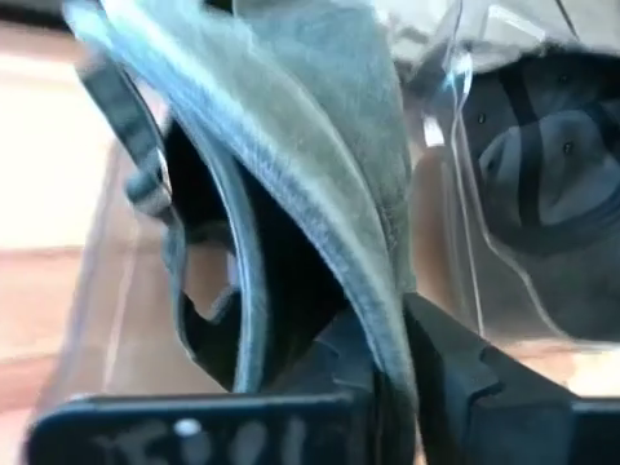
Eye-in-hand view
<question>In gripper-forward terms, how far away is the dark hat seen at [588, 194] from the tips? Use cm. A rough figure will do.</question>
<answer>About 18 centimeters</answer>
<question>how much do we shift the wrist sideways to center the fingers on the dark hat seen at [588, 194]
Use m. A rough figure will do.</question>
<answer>0.15 meters to the right</answer>
